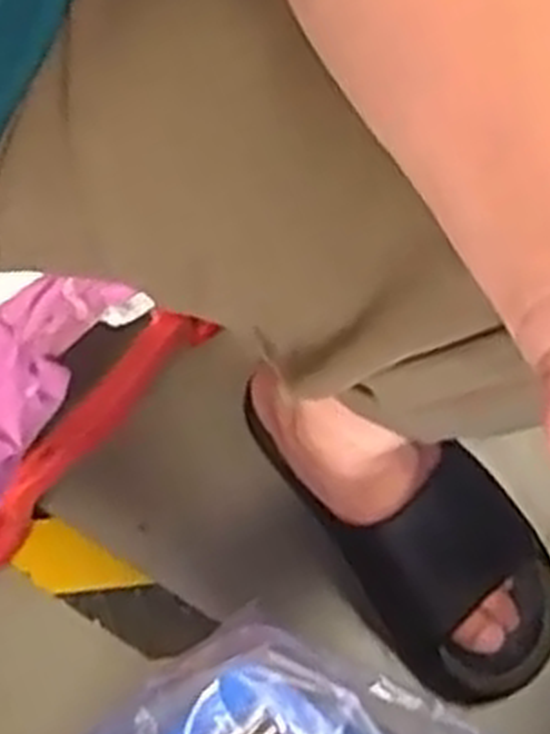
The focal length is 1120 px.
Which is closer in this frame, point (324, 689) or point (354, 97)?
point (354, 97)

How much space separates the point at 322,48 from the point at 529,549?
46.2 centimetres

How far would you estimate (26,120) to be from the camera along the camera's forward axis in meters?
0.414

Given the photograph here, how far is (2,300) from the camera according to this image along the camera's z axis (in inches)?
21.18

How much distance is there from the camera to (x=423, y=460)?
0.689m

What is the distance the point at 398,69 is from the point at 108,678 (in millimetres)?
545

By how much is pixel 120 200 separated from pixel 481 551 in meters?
0.384

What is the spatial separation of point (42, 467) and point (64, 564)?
0.094 metres

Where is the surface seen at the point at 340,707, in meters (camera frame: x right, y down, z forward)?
(0.029, 0.152, 0.522)

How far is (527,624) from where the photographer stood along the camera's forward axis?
2.322 feet

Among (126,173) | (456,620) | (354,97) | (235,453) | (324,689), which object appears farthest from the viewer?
(235,453)

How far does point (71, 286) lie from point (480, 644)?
329mm

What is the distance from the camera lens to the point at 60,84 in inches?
16.02

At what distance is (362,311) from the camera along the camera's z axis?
0.389 meters

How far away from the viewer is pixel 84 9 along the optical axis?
39.5 cm

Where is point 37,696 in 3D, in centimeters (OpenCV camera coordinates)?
(-15.3, 21.0, 72.8)

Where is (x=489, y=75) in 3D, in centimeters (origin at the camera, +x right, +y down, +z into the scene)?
(5.1, -6.9, 26.5)

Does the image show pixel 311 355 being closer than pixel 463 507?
Yes

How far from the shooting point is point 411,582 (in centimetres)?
70.1

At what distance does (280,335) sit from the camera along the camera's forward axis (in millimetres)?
421

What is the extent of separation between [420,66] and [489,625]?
0.480 metres

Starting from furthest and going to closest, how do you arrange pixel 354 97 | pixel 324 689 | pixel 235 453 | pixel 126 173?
pixel 235 453 → pixel 324 689 → pixel 126 173 → pixel 354 97

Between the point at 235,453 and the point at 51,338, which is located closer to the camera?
the point at 51,338
